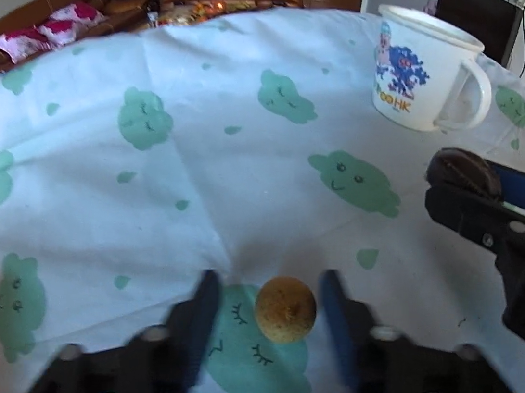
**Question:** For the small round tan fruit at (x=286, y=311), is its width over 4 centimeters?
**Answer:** no

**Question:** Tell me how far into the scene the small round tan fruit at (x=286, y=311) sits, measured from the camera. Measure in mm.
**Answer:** 107 millimeters

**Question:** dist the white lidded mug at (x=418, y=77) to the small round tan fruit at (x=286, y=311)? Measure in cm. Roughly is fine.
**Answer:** 20 centimeters

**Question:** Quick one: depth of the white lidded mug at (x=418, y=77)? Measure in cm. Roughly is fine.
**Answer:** 20 centimeters

